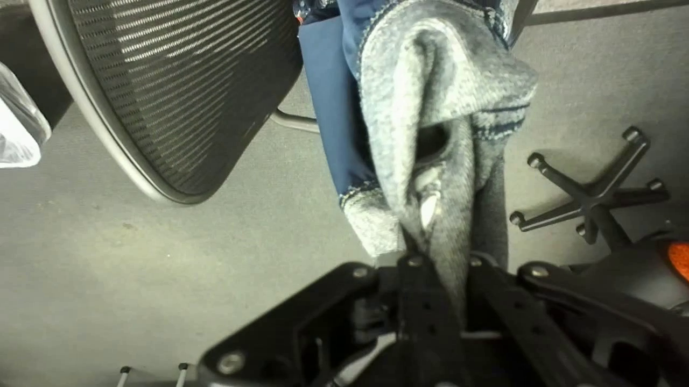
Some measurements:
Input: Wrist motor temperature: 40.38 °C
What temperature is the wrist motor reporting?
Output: 40.38 °C
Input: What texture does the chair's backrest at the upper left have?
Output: It has a see-through mesh texture.
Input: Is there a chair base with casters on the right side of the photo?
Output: Yes, there is.
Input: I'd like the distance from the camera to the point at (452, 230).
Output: 0.13m
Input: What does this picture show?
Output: A black gripper holds a bunched-up piece of denim above a grey floor, with a mesh-backed chair and a wheeled chair base nearby.
